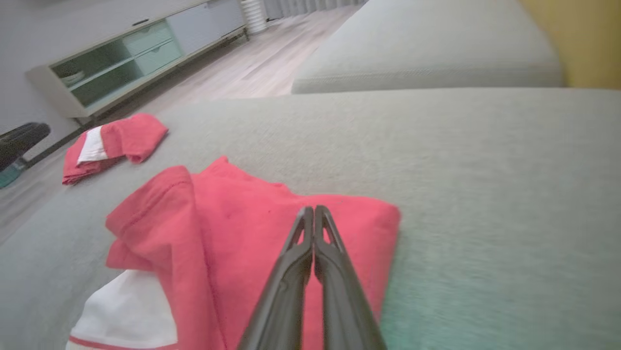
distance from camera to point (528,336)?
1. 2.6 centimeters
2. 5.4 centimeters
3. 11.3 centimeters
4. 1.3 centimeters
3
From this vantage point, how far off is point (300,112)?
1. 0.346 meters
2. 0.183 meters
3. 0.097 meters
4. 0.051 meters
1
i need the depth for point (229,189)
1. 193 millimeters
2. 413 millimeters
1
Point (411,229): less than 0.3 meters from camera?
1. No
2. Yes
2
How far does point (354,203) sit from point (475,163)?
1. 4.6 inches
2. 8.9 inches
1
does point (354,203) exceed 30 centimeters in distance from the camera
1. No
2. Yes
1
